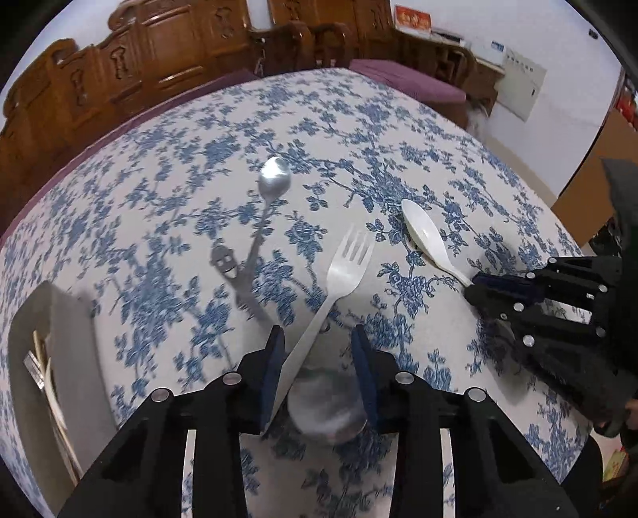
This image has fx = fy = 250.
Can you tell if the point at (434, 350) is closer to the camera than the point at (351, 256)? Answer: Yes
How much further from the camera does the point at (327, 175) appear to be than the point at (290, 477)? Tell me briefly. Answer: 4.7 in farther.
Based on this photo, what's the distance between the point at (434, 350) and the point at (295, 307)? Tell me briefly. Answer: About 3.9 in apart.
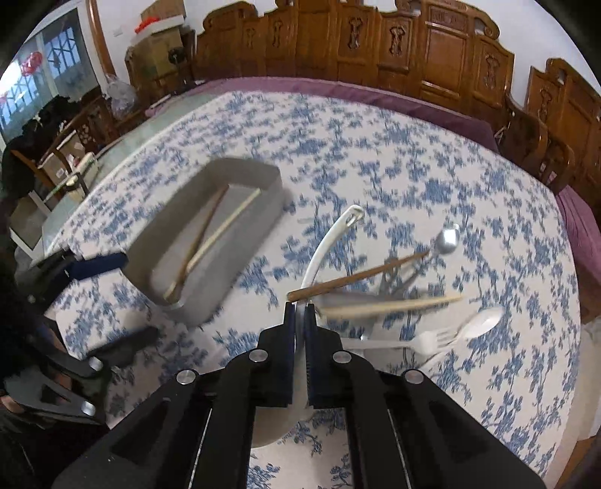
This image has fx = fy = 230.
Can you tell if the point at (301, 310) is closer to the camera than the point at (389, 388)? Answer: No
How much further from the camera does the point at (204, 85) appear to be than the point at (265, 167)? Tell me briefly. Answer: 37.1 in farther.
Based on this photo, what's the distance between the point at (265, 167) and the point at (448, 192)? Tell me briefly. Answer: About 11.0 in apart.
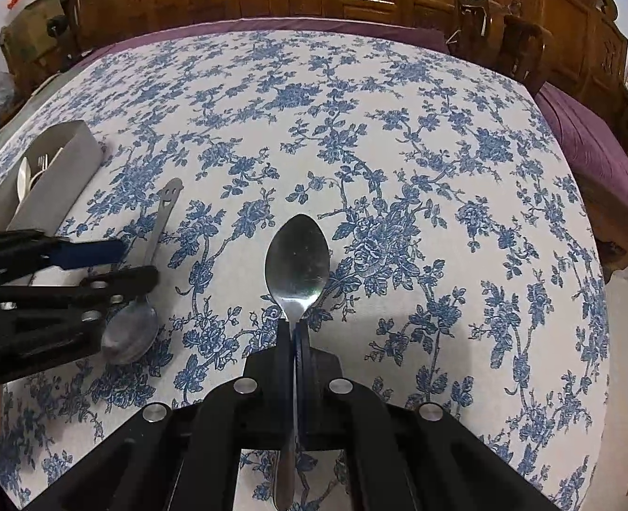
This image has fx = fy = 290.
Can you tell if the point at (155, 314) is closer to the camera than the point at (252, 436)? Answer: No
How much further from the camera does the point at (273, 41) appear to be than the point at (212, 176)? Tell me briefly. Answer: 6.8 in farther.
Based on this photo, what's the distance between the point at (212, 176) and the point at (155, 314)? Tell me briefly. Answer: About 4.9 in apart.
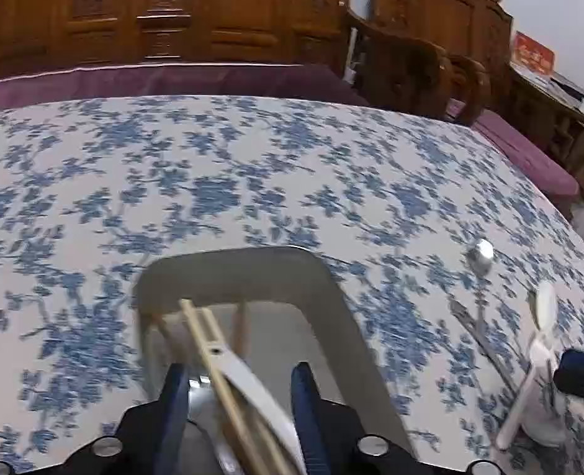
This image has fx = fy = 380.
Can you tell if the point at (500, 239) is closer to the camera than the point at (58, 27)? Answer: Yes
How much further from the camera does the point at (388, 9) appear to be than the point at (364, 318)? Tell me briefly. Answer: 35.0 in farther.
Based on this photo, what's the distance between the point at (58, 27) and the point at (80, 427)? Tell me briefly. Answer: About 46.6 in apart.
